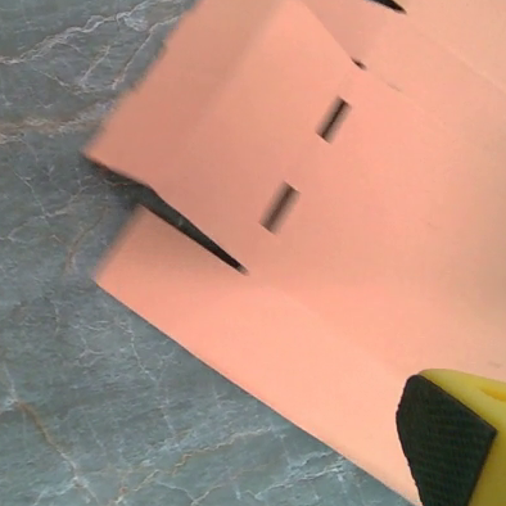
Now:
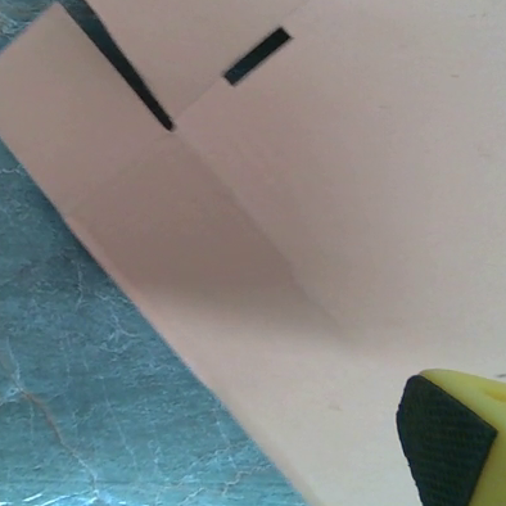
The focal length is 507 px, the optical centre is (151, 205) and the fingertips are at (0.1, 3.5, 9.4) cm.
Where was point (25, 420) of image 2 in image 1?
[19, 425]
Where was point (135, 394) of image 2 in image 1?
[101, 399]
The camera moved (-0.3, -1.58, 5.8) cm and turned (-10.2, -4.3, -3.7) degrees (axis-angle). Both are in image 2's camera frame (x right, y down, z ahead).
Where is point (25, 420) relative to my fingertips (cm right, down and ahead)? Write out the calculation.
In image 1: (19, 425)
Lens distortion: small
Without the rotation = (19, 425) rotated by (10.2, 4.3, 3.7) degrees = (55, 315)
Shift in y = 315 - 420 = -105 px
Pixels from centre = 315 - 205 = 110 px
Depth = (focal length * move down - pixels from centre * move ahead) / shift = (507 * (-1.58) - 110 * 5.8) / (-105) = (-801.06 - 638) / (-105) = -1439.06 / (-105) = 13.7 cm
Right of the camera = (x - centre x) * depth / focal length = (25 - 151) * 13.7 / 507 = -3.4 cm
Down from the camera = (y - centre y) * depth / focal length = (420 - 205) * 13.7 / 507 = 5.8 cm
From the fingertips = (right, down, depth) - fingertips = (-3.4, 5.8, 13.7) - (0.1, 3.5, 9.4) = (-3.5, 2.3, 4.3) cm
Between the fingers? no
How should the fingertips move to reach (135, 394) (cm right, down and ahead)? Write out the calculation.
In image 1: (101, 399)
Lens distortion: small
Without the rotation = (101, 399) rotated by (10.2, 4.3, 3.7) degrees = (132, 298)
Shift in y = 298 - 394 = -96 px
Pixels from centre = 298 - 205 = 93 px
Depth = (focal length * move down - pixels from centre * move ahead) / shift = (507 * (-1.58) - 93 * 5.8) / (-96) = (-801.06 - 539.4) / (-96) = -1340.46 / (-96) = 14.0 cm
Right of the camera = (x - centre x) * depth / focal length = (135 - 151) * 14.0 / 507 = -0.4 cm
Down from the camera = (y - centre y) * depth / focal length = (394 - 205) * 14.0 / 507 = 5.2 cm
From the fingertips = (right, down, depth) - fingertips = (-0.4, 5.2, 14.0) - (0.1, 3.5, 9.4) = (-0.5, 1.7, 4.6) cm
Between the fingers? no
